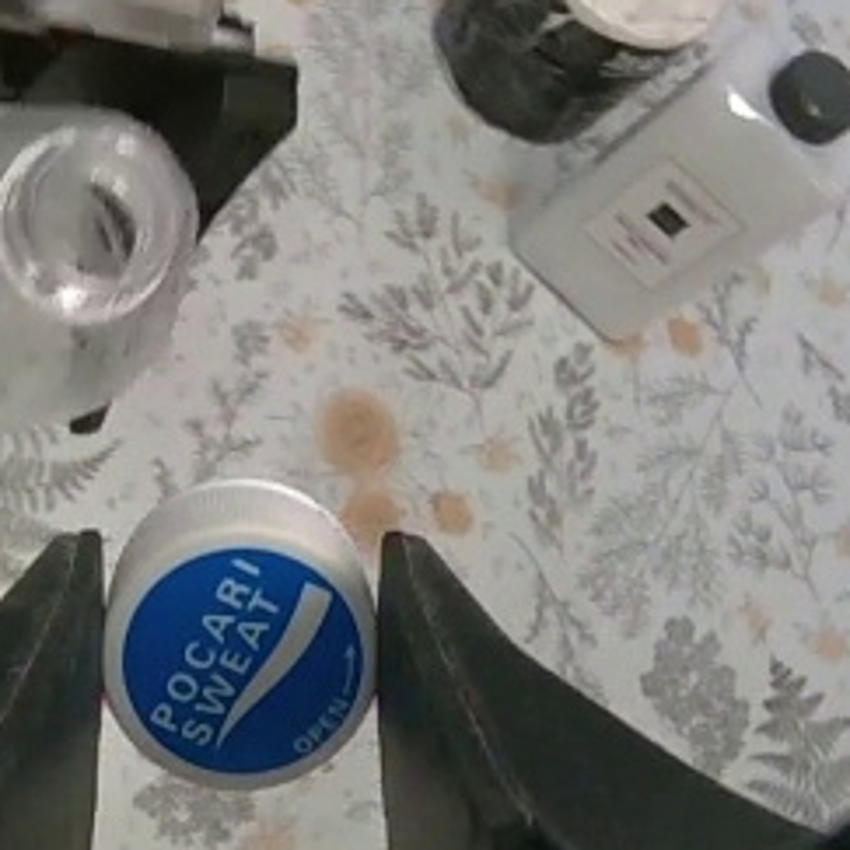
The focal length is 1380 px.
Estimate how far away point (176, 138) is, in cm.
35.7
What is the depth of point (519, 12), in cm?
63.5
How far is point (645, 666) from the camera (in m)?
0.627
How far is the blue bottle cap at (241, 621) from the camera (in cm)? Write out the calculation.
Actual size ≈ 3.1 cm
Opposite edges: (241, 484), (241, 788)
Size in the image = 788 - 484 = 304 px
Depth = focal length * actual size / size in the image = 1380 * 3.1 / 304 = 14.1 cm
